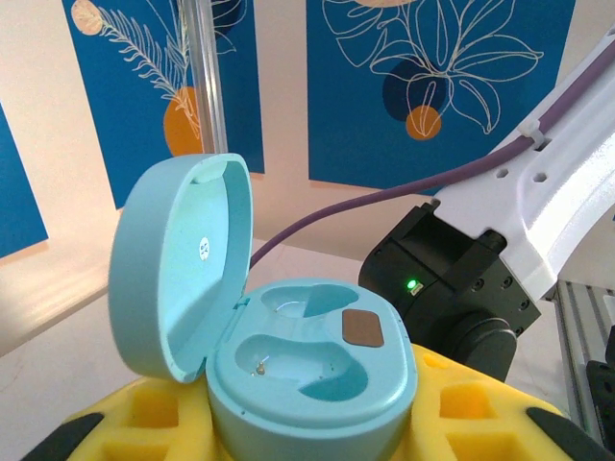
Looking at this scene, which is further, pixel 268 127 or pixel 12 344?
pixel 268 127

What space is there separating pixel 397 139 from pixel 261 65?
31.4cm

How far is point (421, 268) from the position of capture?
193 millimetres

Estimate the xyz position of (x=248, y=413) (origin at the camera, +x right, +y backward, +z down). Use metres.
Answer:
(-0.011, -0.066, 0.032)

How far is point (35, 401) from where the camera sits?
0.46 metres

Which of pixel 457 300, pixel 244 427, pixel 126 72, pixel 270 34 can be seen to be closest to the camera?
pixel 244 427

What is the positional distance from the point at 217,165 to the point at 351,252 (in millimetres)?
762

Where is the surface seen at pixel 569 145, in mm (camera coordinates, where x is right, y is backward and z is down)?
(124, -177, -39)

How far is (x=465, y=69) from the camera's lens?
1.998 ft

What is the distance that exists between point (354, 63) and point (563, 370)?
578 millimetres

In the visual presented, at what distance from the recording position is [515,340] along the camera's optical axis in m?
0.17

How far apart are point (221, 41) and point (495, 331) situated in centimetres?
79.6

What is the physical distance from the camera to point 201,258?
0.10 meters

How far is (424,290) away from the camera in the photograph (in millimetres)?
182

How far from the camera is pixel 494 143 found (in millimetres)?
632

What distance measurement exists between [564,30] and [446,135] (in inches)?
8.44

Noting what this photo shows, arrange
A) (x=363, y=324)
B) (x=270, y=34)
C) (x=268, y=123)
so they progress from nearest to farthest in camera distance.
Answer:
(x=363, y=324)
(x=270, y=34)
(x=268, y=123)

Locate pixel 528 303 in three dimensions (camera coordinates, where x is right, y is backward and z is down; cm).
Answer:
(10.9, -18.5, 3.7)

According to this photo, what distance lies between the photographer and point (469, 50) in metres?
0.60

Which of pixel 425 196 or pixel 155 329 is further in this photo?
pixel 425 196

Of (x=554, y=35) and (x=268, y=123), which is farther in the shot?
(x=268, y=123)

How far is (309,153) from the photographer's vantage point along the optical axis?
79.2 centimetres

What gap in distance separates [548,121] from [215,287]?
181 millimetres
